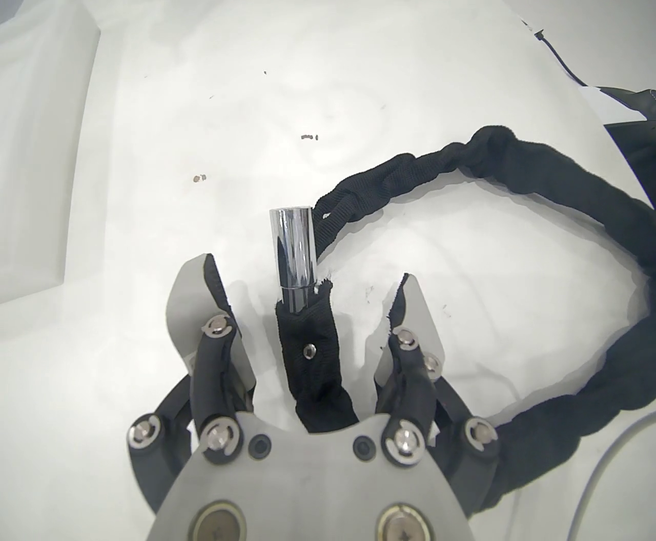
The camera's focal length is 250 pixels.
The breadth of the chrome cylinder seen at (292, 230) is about 1.8 centimeters.
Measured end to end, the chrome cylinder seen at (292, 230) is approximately 4.6 centimeters.
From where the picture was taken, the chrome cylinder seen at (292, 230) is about 10.7 centimeters away.
